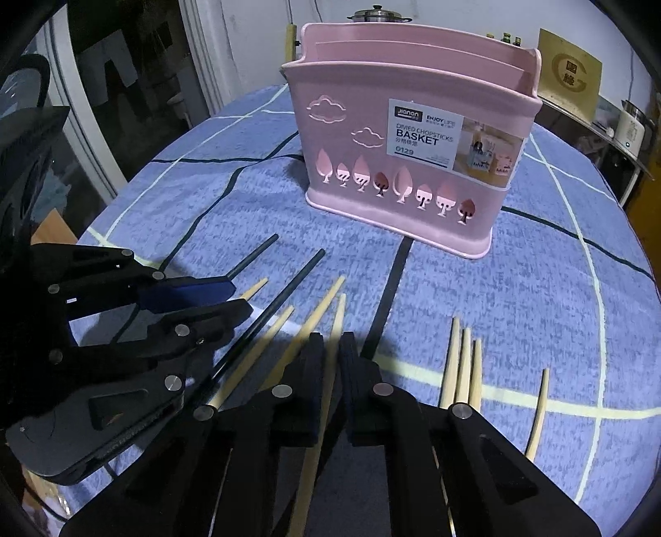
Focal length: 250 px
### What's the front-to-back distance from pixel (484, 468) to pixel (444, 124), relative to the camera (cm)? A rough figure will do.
approx. 6 cm

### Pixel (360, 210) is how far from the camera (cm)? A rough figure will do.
approx. 17 cm

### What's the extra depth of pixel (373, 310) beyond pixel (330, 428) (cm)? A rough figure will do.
approx. 3 cm

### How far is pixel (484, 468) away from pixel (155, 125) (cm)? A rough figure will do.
approx. 367 cm

